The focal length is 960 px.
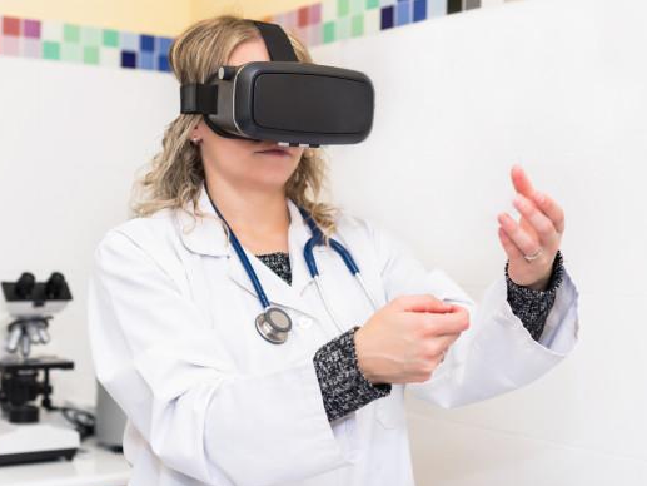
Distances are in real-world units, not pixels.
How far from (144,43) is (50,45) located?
0.90 ft

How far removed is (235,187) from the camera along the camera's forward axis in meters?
1.54

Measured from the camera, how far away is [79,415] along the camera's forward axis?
237cm

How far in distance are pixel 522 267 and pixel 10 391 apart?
4.37 feet

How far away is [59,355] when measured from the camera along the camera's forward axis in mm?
2547

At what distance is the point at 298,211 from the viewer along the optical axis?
1.64 metres

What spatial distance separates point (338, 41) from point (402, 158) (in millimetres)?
384

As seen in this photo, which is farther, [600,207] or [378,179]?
[378,179]

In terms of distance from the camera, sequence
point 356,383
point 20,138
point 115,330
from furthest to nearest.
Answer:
point 20,138, point 115,330, point 356,383

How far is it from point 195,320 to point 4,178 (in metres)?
1.35

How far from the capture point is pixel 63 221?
2.56 m

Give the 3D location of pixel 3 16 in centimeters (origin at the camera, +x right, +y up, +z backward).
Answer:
(-83, 59, -249)

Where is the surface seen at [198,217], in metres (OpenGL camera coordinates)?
(-0.20, 0.04, -1.51)

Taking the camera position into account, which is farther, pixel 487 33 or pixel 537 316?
pixel 487 33

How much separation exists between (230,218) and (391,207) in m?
0.59

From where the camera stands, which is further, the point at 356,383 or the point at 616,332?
the point at 616,332

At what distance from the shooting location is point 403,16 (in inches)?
80.5

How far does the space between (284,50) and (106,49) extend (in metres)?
1.29

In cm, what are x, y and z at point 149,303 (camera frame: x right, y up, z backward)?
(-24, -8, -134)

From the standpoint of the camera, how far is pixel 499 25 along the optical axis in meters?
1.80

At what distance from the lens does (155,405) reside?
4.14ft

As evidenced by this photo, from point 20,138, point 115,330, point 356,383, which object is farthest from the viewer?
point 20,138

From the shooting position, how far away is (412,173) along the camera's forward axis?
2001 mm
